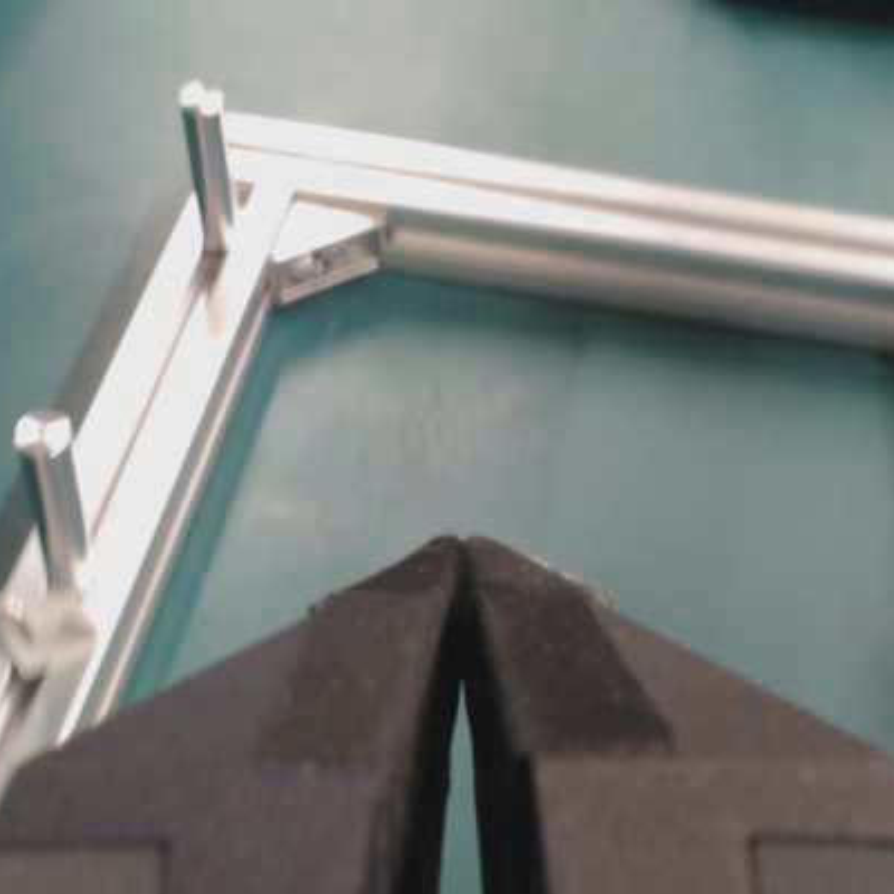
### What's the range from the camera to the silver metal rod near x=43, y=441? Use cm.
Approximately 30.9 cm

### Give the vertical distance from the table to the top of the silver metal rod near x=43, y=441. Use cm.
Approximately 8.4 cm

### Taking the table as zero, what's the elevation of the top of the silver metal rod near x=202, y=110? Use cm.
Approximately 7.8 cm

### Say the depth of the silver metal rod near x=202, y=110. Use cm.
Approximately 40.0 cm

